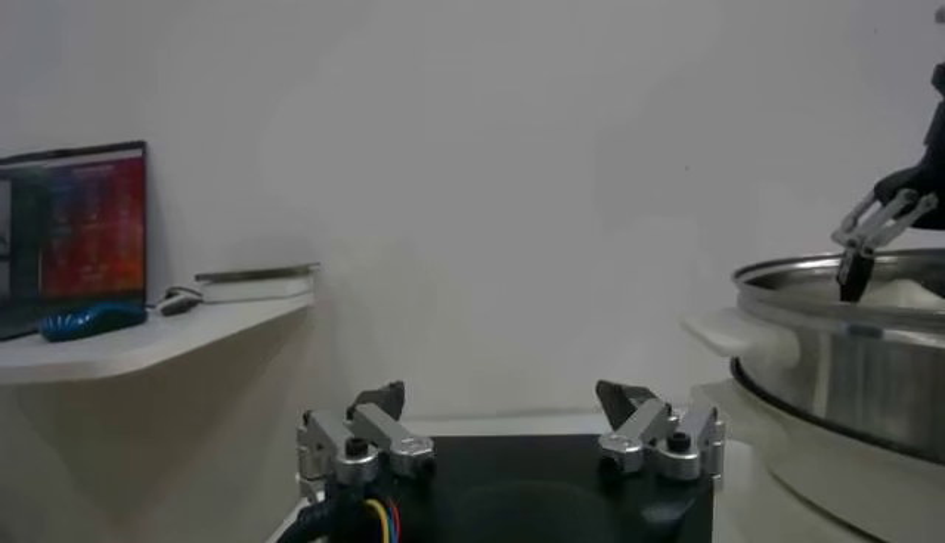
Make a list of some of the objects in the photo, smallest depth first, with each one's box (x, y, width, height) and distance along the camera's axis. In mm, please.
silver steamer pot: [684, 249, 261, 216]; 241 mm
blue computer mouse: [40, 302, 108, 40]; 490 mm
white book: [201, 274, 112, 30]; 664 mm
laptop: [0, 142, 148, 199]; 727 mm

